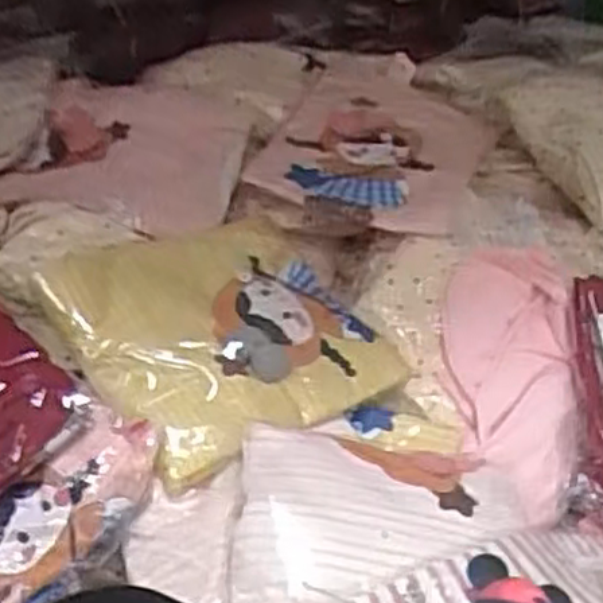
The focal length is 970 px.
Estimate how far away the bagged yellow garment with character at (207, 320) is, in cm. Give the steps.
Endpoints: (39, 275), (403, 377)
Physical size ≈ 32.1 cm
Size in pixels = √((403 − 39)² + (377 − 275)²) = 378 px
Depth = focal length × physical size / size in pixels = 970 × 32.1 / 378 = 82.4 cm
